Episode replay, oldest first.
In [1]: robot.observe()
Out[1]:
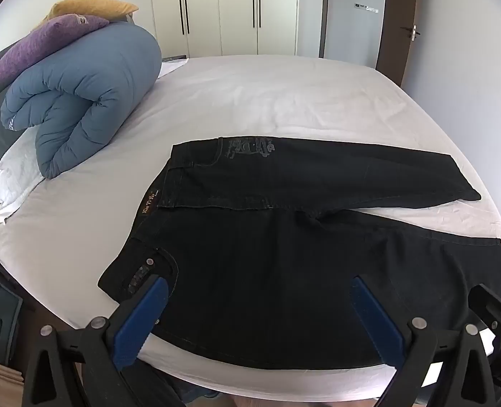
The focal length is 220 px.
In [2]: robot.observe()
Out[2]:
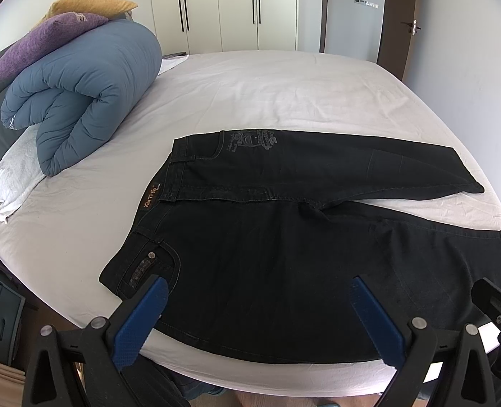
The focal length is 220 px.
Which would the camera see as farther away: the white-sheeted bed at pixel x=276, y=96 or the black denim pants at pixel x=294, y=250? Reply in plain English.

In this photo, of the white-sheeted bed at pixel x=276, y=96 and the black denim pants at pixel x=294, y=250, the more distant one is the white-sheeted bed.

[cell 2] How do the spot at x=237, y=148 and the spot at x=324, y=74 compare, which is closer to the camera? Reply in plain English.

Between the spot at x=237, y=148 and the spot at x=324, y=74, the one closer to the camera is the spot at x=237, y=148.

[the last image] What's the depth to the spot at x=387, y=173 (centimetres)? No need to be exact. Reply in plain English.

The camera is separated from the spot at x=387, y=173 by 36 cm.

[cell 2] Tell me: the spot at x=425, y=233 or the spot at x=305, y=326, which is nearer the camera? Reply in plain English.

Between the spot at x=305, y=326 and the spot at x=425, y=233, the nearer to the camera turns out to be the spot at x=305, y=326.

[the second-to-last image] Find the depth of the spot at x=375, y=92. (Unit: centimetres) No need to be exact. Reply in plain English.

From the lens, the spot at x=375, y=92 is about 76 cm away.

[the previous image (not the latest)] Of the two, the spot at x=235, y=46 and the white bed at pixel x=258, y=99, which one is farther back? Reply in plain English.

Looking at the spot at x=235, y=46 and the white bed at pixel x=258, y=99, the one further back is the spot at x=235, y=46.

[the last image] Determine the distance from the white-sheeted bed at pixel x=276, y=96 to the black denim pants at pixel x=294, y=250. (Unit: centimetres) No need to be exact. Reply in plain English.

As the crow flies, the white-sheeted bed at pixel x=276, y=96 to the black denim pants at pixel x=294, y=250 is 56 cm.

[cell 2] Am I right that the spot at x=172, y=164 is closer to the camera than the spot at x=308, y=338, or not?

no

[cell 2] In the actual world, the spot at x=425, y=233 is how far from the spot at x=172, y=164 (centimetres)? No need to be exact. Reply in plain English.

The direct distance between the spot at x=425, y=233 and the spot at x=172, y=164 works out to 48 cm.

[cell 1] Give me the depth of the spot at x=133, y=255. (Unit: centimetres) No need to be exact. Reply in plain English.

The range from the camera to the spot at x=133, y=255 is 29 cm.

